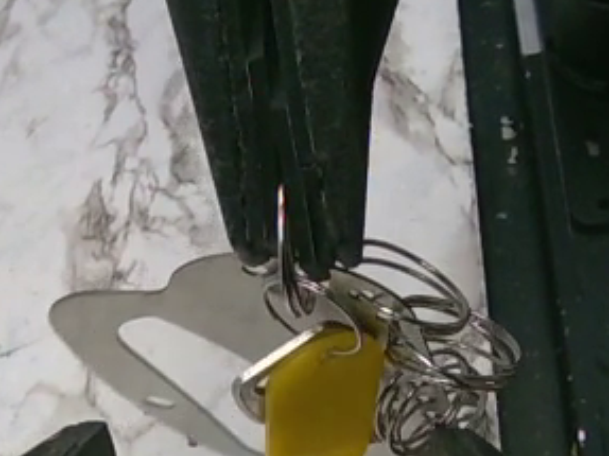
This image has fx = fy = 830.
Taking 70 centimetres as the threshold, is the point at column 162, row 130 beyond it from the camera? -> no
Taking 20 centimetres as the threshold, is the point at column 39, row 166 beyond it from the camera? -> yes
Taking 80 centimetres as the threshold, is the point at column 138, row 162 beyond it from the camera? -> no
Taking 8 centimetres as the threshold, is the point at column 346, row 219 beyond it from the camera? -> yes
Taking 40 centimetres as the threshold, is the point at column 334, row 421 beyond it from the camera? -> no
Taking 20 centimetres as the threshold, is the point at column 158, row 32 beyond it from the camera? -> yes
